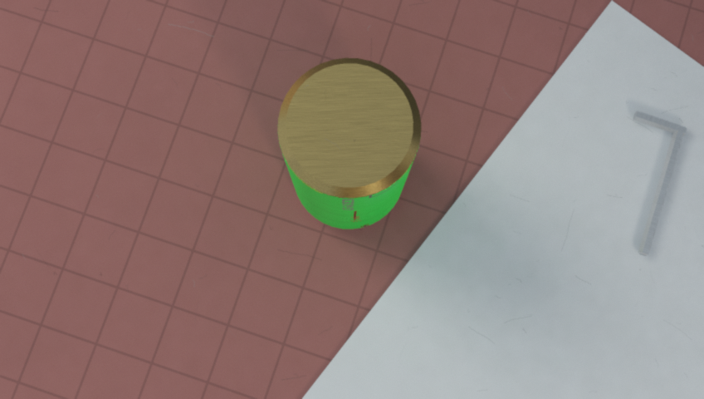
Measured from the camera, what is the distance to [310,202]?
0.428 m

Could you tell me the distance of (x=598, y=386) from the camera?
1.549 ft

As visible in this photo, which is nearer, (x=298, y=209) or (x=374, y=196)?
(x=374, y=196)

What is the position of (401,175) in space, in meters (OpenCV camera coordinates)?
(0.022, -0.011, 0.373)

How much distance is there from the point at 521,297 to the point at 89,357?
0.833 ft

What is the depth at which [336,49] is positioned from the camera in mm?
505

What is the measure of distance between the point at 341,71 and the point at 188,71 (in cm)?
16.0

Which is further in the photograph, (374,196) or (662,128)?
(662,128)

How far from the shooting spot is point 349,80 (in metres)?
0.376

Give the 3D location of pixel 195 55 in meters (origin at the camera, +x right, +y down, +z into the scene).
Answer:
(-0.096, -0.089, 0.504)

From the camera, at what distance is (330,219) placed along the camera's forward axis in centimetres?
45.2

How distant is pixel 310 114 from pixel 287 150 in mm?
19

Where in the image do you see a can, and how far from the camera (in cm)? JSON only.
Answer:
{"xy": [349, 140], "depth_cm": 37.1}

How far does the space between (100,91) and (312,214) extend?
15.2cm

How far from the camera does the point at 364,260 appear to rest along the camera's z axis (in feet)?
1.590

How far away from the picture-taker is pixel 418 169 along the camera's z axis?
1.620ft

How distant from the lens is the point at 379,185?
370 mm

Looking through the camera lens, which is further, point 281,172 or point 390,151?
point 281,172
